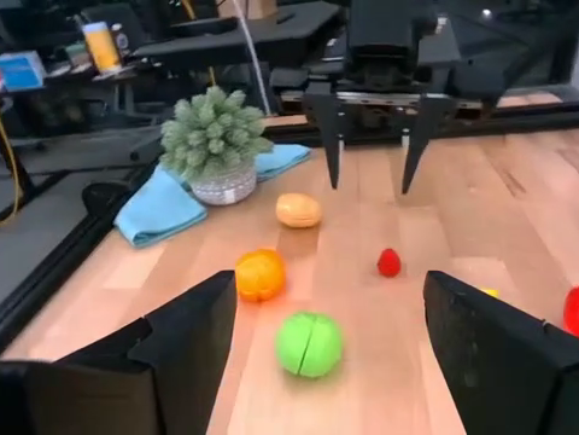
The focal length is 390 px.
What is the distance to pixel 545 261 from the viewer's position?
366mm

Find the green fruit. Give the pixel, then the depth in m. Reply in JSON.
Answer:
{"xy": [308, 342], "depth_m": 0.282}

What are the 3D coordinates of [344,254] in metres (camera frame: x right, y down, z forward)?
(0.059, 0.040, 0.420)

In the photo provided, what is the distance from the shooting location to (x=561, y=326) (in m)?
0.303

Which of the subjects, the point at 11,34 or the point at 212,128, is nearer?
the point at 212,128

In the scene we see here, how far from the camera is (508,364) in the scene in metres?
0.069

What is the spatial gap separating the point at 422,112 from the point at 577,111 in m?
0.466

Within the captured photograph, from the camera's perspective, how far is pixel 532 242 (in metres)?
0.392

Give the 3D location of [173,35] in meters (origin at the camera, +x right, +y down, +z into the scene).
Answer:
(-0.308, -0.481, 1.039)

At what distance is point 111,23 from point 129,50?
0.599ft

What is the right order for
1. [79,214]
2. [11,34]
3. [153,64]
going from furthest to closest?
[11,34] → [79,214] → [153,64]

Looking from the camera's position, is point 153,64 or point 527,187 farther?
point 153,64

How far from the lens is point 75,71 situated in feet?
6.230

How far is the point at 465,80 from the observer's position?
0.984 ft

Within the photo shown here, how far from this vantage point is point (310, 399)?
0.284 metres

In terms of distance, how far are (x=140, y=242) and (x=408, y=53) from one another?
1.210 feet

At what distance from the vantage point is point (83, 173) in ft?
9.693

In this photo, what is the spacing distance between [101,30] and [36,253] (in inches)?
47.30
